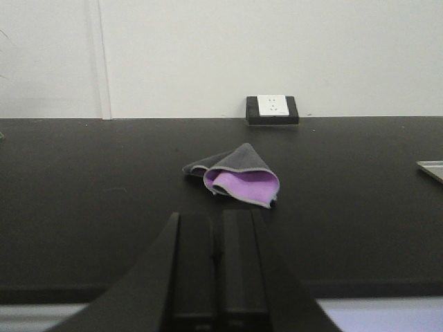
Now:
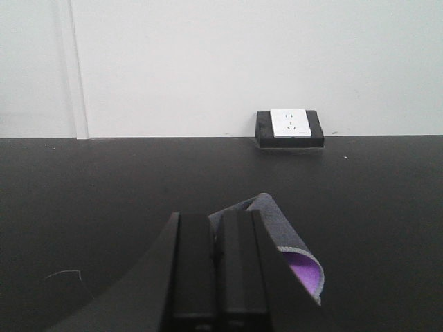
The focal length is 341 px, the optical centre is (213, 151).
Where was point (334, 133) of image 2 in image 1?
[309, 115]
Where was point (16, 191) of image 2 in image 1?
[68, 149]
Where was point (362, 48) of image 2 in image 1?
[329, 45]
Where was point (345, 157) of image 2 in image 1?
[315, 130]
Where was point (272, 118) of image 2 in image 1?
[258, 102]
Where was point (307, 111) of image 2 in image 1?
[286, 97]
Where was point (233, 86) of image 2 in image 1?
[227, 76]
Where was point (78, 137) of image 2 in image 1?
[104, 118]
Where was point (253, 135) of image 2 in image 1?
[244, 116]
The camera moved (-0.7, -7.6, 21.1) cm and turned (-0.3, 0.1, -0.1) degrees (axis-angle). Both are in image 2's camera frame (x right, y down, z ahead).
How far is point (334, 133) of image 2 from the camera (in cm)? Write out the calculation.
Match in image 1: (309, 115)
Lens distortion: small
Corrected for the turn = (309, 115) rotated by (0.3, -0.1, 0.1) degrees = (308, 113)
Parallax in x = 308 − 334 = -26 px
Pixels from centre = 308 − 213 = 95 px
Depth = (focal length × move right − pixels from centre × move ahead) / parallax = (341 × (-0.7) − 95 × 21.1) / (-26) = (-238.7 − 2004.5) / (-26) = -2243.2 / (-26) = 86.3 cm
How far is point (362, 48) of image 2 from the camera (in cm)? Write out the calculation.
Match in image 1: (329, 45)
Lens distortion: small
Corrected for the turn = (329, 45) rotated by (0.3, -0.1, 0.1) degrees = (329, 43)
Parallax in x = 329 − 362 = -33 px
Pixels from centre = 329 − 213 = 116 px
Depth = (focal length × move right − pixels from centre × move ahead) / parallax = (341 × (-0.7) − 116 × 21.1) / (-33) = (-238.7 − 2447.6) / (-33) = -2686.3 / (-33) = 81.4 cm
